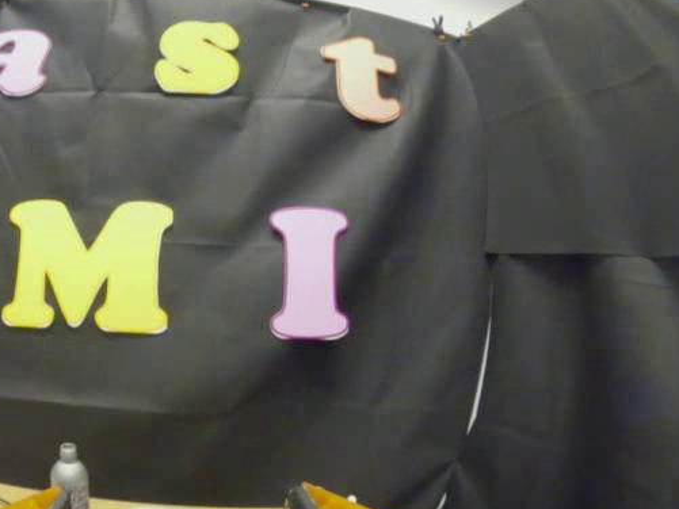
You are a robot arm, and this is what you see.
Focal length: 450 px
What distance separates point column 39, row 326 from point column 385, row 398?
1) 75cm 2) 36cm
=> 1
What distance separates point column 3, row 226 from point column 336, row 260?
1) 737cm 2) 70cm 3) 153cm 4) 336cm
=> 2
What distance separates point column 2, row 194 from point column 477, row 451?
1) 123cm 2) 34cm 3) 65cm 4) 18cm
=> 1
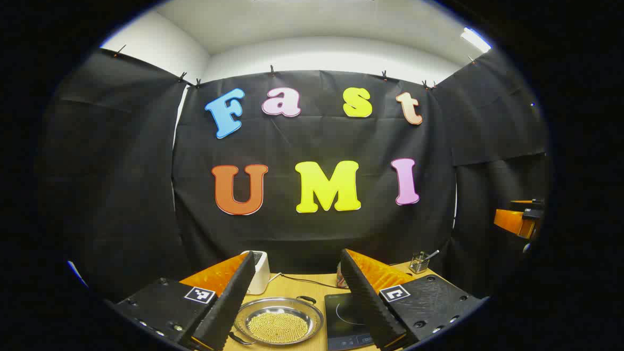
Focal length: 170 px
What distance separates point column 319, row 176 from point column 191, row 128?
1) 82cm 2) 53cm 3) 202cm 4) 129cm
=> 1
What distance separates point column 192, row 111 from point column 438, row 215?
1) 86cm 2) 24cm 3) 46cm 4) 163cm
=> 4
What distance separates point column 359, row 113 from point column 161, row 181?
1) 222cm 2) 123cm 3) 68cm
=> 2
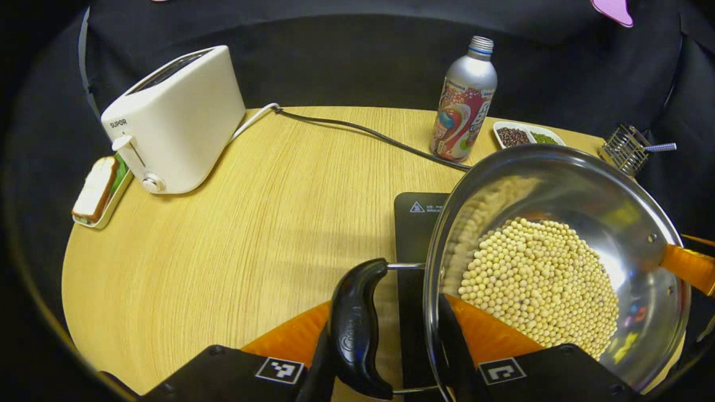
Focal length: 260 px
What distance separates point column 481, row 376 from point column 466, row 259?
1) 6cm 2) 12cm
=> 2
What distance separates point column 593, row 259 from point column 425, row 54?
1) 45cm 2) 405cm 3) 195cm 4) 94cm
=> 1
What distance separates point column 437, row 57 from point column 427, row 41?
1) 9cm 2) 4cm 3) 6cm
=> 2
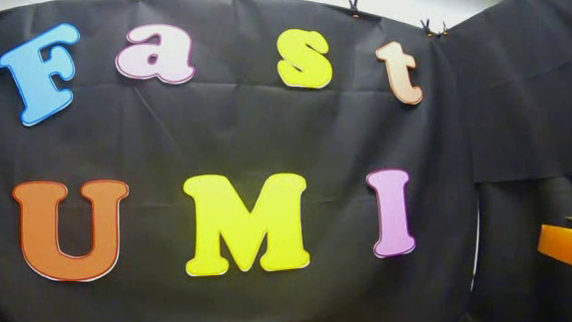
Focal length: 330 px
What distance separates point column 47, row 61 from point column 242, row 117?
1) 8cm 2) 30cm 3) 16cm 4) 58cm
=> 4
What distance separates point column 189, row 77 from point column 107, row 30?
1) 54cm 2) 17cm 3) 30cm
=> 3
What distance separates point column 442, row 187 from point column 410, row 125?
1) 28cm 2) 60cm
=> 1
